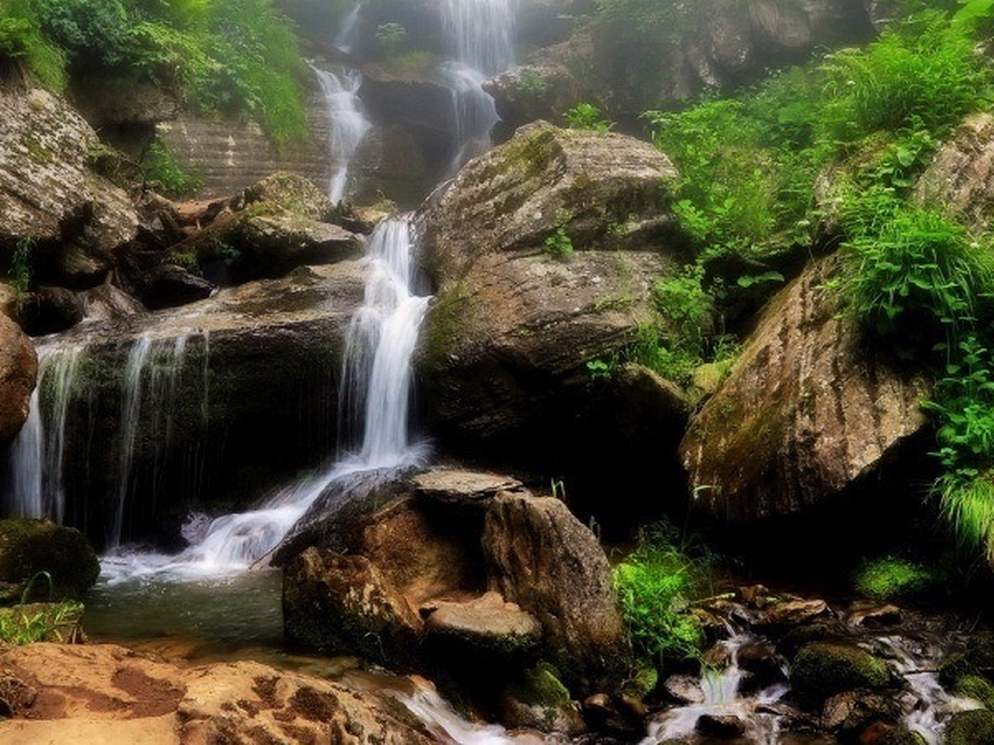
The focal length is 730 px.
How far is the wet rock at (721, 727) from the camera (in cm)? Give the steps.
Edge pixels: (695, 726), (746, 726)
Actual size ≈ 29.8 cm
Size in pixels = 746 − 695 = 51 px
Depth = focal length × actual size / size in pixels = 730 × 29.8 / 51 = 426.5 cm
